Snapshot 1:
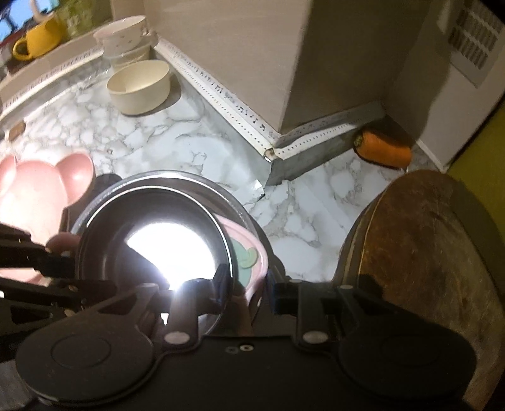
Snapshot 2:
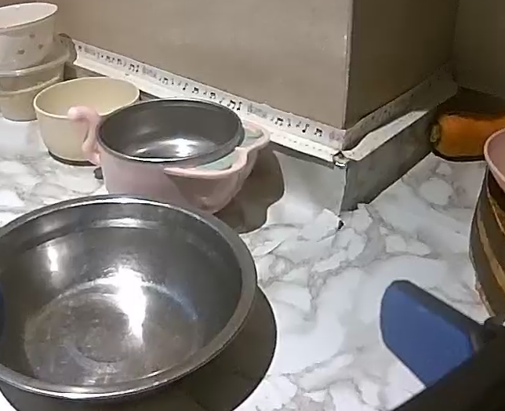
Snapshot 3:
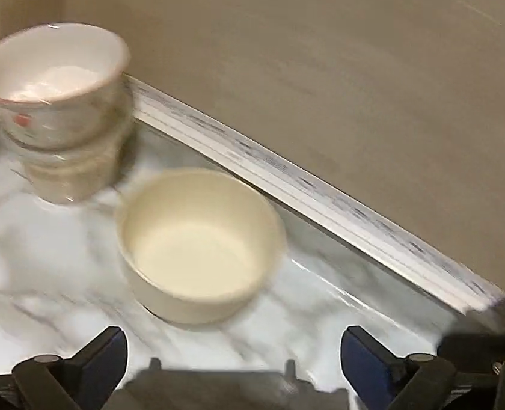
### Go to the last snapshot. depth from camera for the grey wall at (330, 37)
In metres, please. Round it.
0.26

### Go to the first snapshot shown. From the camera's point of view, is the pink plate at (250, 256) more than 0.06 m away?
yes

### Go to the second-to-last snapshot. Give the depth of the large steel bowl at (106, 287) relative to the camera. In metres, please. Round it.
0.42

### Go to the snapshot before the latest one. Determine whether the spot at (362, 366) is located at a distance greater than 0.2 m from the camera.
yes

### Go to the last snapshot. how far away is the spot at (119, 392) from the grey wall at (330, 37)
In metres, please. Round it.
0.26

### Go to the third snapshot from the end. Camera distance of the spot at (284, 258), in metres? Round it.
0.25

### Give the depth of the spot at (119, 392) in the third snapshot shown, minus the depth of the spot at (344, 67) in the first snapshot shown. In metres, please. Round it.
0.08

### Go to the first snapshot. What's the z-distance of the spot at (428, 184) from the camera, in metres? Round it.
0.24

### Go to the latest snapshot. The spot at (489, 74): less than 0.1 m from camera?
no

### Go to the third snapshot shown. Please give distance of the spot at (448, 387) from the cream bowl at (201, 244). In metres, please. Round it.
0.29

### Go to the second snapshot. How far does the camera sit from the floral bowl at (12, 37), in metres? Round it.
0.59

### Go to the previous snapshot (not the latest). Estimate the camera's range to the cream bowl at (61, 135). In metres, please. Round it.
0.54

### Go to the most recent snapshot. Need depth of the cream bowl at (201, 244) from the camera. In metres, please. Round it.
0.36

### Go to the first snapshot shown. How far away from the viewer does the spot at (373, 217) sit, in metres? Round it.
0.21

